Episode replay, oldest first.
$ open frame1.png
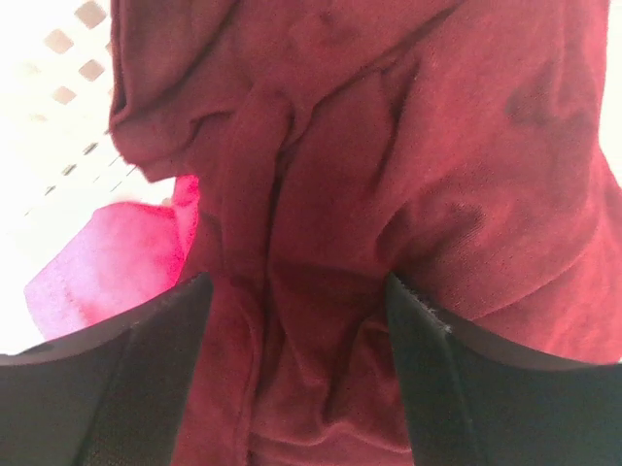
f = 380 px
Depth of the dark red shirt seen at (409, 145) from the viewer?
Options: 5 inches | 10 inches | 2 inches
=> 5 inches
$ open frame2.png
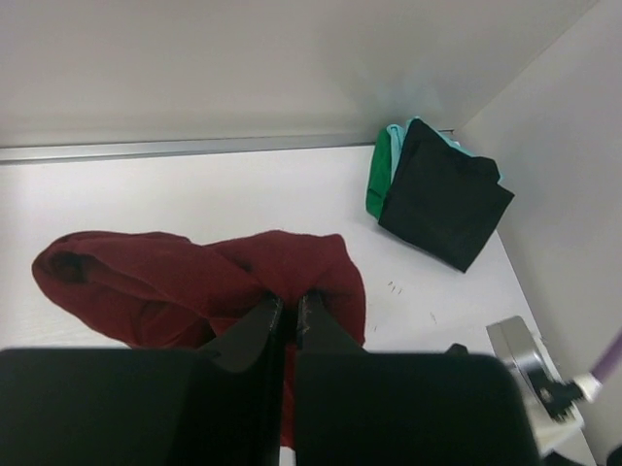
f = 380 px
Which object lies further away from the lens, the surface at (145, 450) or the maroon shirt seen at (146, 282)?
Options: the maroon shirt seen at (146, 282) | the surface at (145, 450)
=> the maroon shirt seen at (146, 282)
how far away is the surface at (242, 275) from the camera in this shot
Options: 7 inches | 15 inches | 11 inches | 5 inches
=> 5 inches
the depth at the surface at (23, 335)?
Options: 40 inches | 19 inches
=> 19 inches
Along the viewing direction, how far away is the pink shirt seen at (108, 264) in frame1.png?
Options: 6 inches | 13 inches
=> 6 inches
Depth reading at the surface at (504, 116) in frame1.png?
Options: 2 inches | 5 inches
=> 5 inches
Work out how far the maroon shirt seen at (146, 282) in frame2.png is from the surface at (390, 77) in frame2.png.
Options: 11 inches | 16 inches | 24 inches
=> 24 inches
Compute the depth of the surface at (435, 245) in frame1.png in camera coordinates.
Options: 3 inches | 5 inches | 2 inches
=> 5 inches
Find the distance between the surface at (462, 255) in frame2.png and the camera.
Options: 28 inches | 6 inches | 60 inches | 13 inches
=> 28 inches
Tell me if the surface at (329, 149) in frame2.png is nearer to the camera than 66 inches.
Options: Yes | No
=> Yes
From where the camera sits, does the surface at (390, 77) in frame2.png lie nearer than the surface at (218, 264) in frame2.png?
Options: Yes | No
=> No
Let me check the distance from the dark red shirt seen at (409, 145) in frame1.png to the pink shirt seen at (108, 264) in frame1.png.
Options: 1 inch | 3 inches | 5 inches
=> 5 inches
